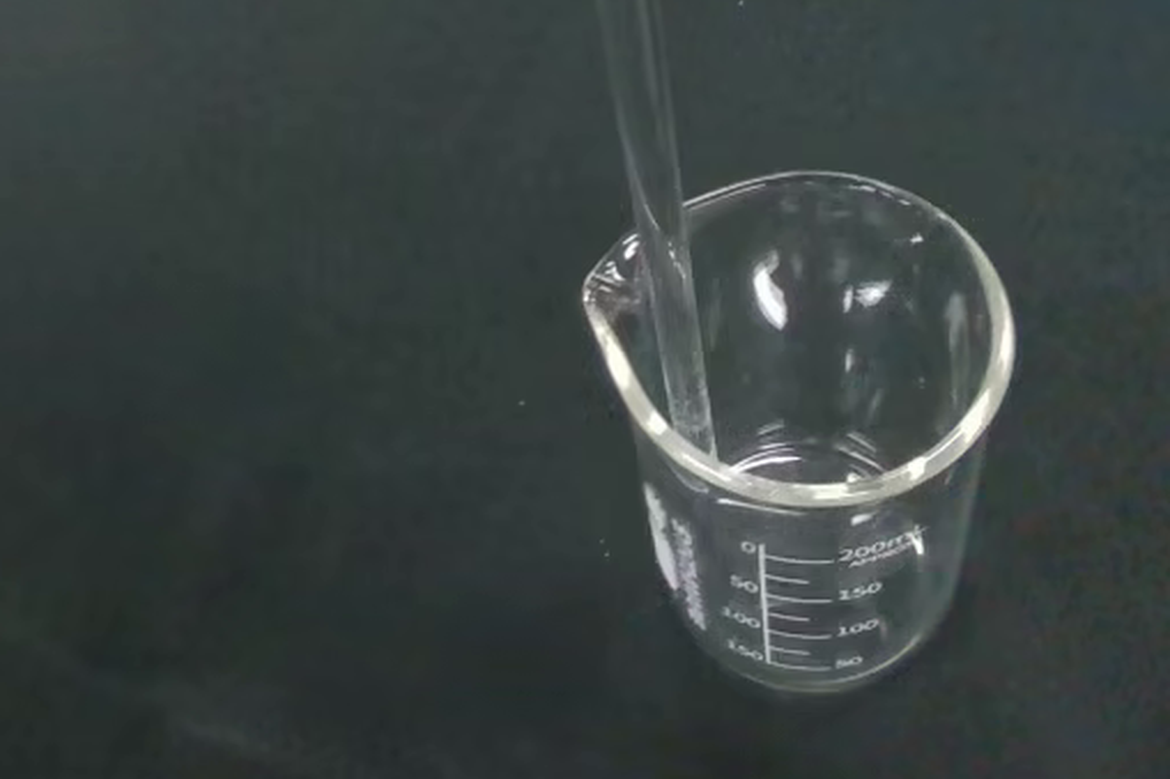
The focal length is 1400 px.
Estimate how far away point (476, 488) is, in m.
0.35
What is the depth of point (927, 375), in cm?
26.2
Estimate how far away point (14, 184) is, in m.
0.45
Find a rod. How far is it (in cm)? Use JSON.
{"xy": [660, 240], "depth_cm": 26.7}
